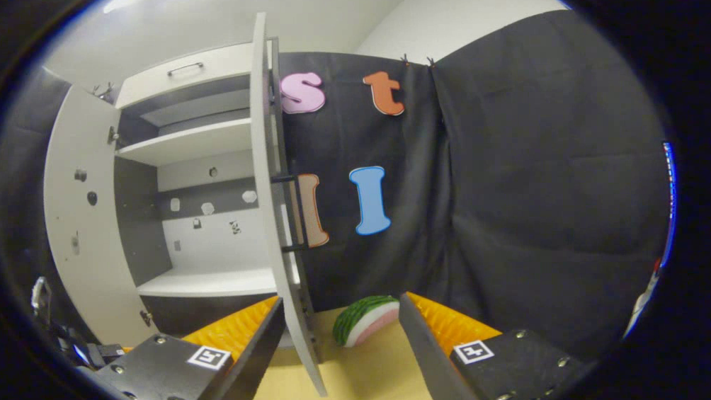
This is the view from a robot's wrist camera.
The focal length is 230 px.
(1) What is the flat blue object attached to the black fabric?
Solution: It is a cutout letter that resembles a capital I.
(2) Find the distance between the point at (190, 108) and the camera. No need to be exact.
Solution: Close to 544 millimeters.
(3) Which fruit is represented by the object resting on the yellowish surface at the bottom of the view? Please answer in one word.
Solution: Watermelon
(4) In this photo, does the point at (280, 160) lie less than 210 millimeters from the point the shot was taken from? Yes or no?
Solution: No.
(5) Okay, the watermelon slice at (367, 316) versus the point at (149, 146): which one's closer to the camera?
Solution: That would be the point at (149, 146).
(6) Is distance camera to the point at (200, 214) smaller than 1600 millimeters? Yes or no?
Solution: Yes.
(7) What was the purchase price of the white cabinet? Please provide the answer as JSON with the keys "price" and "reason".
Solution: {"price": null, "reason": "The purchase price cannot be determined from the photo."}
